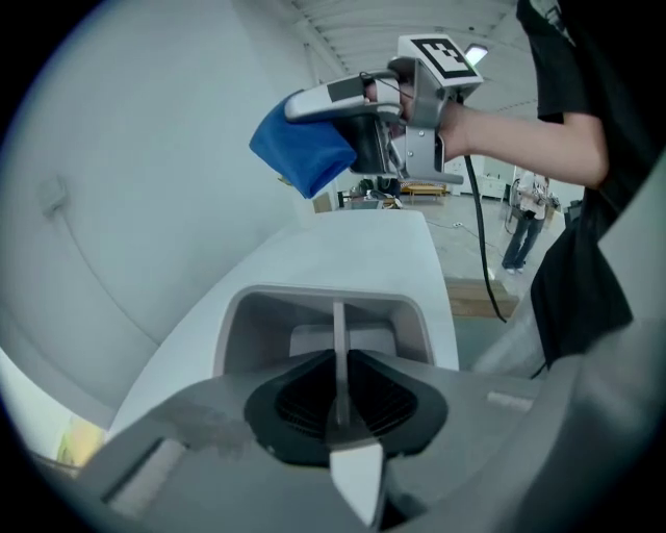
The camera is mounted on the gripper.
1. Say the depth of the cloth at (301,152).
Approximately 0.131 metres.
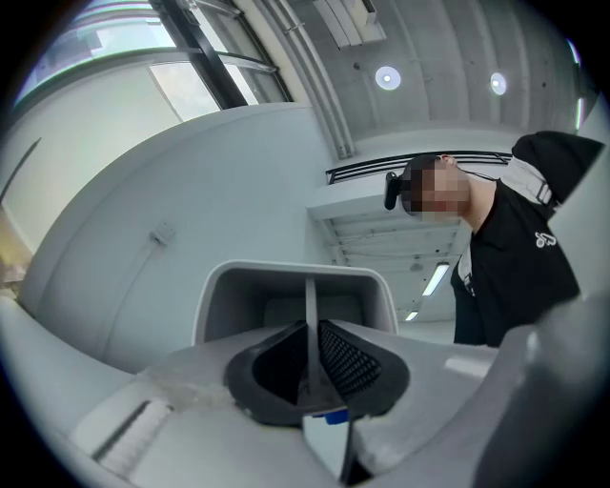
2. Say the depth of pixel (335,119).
Approximately 2.395 metres.
